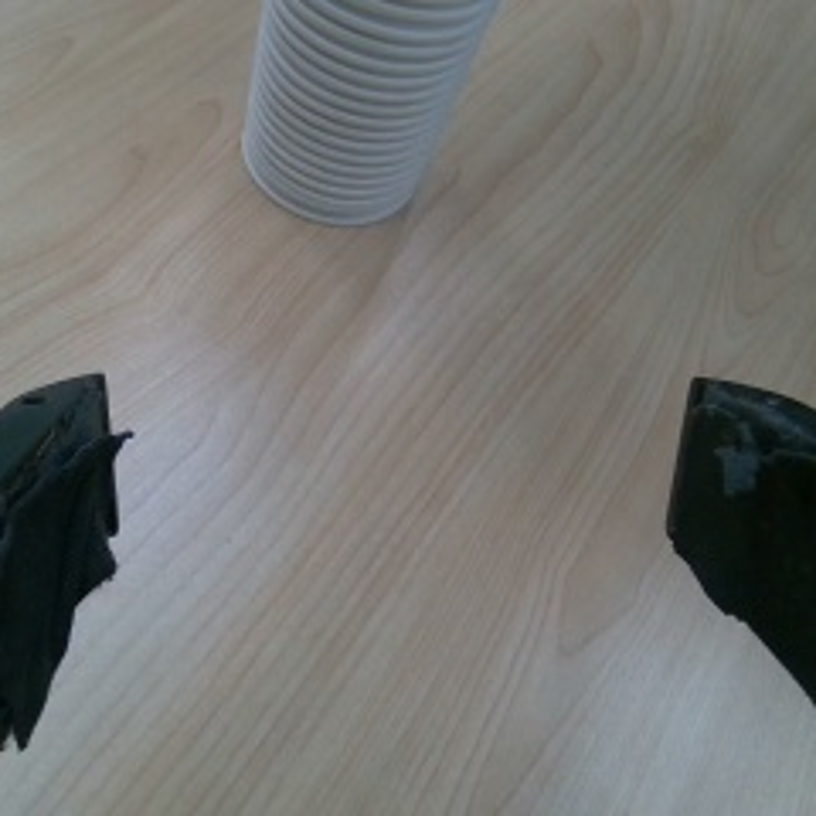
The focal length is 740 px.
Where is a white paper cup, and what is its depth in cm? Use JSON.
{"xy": [362, 59], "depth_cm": 22.1}
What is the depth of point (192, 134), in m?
0.291
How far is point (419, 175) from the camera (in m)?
0.283
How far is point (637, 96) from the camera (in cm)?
36.2
